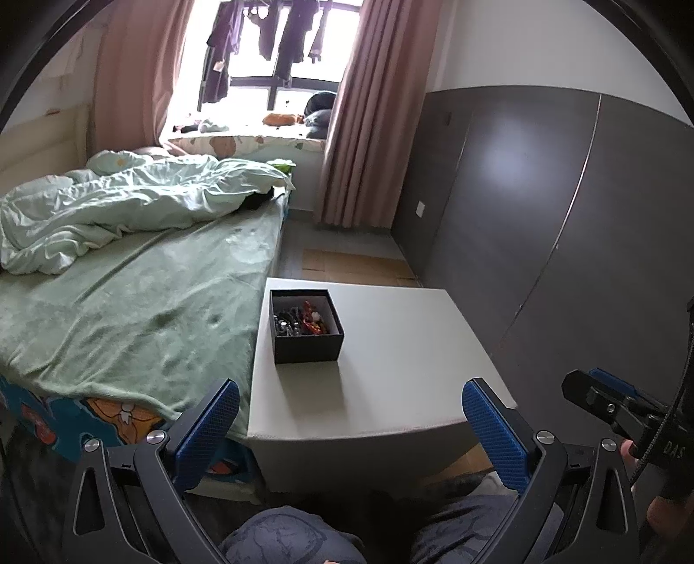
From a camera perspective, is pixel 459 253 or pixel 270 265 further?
pixel 459 253

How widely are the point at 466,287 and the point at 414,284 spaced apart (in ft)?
1.472

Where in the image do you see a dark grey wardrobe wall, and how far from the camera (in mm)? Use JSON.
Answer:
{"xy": [542, 208], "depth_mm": 652}

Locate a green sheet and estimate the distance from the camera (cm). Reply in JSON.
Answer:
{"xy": [130, 313], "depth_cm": 37.9}

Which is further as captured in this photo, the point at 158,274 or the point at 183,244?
the point at 183,244

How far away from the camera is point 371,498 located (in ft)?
1.857

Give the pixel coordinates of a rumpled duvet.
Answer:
(122, 208)

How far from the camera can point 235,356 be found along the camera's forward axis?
1.246 feet

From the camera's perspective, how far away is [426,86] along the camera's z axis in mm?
1356

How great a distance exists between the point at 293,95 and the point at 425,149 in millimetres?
1585

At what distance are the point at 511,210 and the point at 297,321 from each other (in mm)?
855

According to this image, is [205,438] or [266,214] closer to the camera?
[205,438]

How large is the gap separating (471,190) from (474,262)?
1.099 ft

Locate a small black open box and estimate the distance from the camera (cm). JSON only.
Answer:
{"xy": [306, 326], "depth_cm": 40.6}

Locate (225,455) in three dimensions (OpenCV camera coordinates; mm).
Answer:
(-182, 227, 317)

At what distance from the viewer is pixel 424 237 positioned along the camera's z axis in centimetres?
148.3

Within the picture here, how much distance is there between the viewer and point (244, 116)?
6.415 feet

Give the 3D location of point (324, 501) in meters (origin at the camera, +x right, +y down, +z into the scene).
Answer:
(-0.064, 0.511, 0.544)

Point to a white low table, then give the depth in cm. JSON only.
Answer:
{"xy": [391, 365], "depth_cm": 42.8}

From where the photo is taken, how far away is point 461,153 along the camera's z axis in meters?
1.092

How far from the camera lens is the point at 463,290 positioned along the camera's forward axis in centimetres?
110.3

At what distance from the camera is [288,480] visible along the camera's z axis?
1.402 feet
